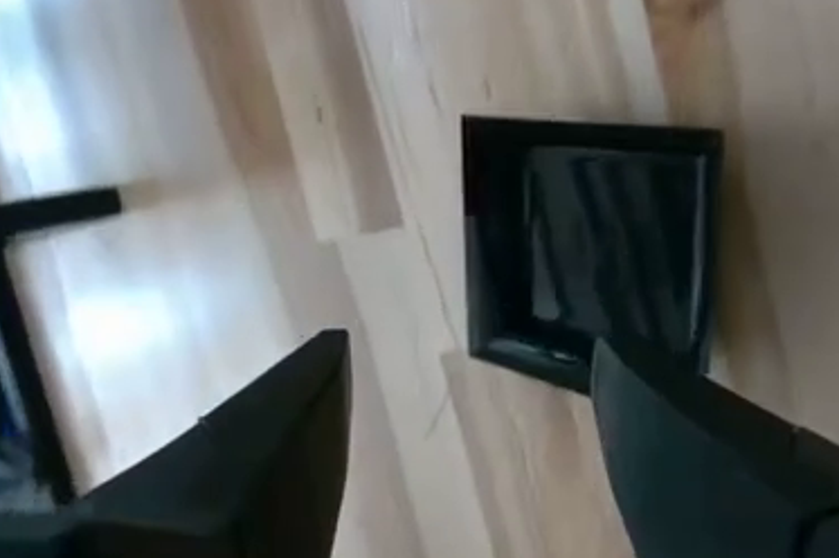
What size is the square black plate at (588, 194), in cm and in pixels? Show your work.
Real size ≈ 6.0 cm
Edges: (580, 390), (593, 125)
Apparent size = sqrt((593 - 580)^2 + (390 - 125)^2) = 265 px
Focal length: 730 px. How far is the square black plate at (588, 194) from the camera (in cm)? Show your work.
Distance from the camera = focal length * real size / apparent size = 730 * 6.0 / 265 = 16.5 cm
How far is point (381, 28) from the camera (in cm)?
20.5
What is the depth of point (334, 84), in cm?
22.5
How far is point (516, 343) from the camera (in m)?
0.180
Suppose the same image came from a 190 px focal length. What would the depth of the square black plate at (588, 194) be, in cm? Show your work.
Distance from the camera = focal length * real size / apparent size = 190 * 6.0 / 265 = 4.3 cm
